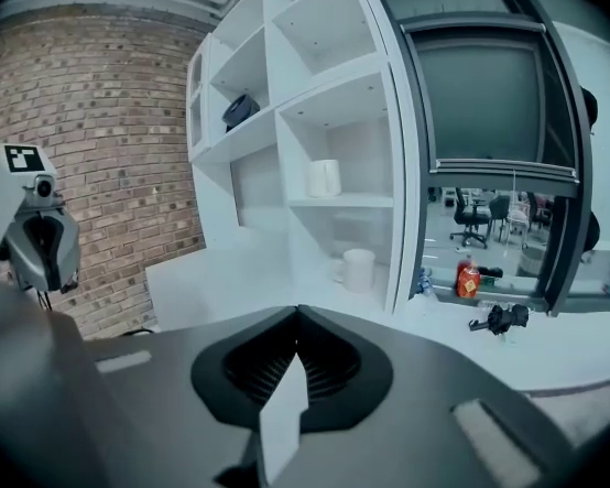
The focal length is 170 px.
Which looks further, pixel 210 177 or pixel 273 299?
pixel 210 177

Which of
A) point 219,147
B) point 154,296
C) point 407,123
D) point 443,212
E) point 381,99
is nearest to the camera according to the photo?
point 407,123

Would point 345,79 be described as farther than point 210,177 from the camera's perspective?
No

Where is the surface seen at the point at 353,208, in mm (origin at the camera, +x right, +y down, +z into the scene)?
(199, -141, 649)

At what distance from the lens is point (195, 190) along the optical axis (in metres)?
0.814

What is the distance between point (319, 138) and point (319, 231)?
1.041 ft

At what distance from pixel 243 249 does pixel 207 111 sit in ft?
2.266

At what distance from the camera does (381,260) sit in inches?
23.16

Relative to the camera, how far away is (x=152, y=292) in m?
0.478

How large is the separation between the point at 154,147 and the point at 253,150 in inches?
24.45

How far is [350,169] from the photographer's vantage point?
0.608 meters

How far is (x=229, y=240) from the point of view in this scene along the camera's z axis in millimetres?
1033

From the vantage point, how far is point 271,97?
339mm

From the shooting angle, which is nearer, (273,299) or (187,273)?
(273,299)

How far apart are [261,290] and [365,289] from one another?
0.295m

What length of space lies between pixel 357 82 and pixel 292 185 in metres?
0.285

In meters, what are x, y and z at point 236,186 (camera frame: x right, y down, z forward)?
(-0.461, -0.379, 1.018)

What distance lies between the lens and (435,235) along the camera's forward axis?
81.4cm

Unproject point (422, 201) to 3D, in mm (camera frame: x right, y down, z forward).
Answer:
(554, -193, 676)

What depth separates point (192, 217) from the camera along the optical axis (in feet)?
3.093

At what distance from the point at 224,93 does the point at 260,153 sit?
364 millimetres

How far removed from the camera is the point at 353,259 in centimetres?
41.0

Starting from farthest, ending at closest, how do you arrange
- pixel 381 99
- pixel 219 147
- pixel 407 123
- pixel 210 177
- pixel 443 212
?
pixel 210 177
pixel 443 212
pixel 219 147
pixel 381 99
pixel 407 123
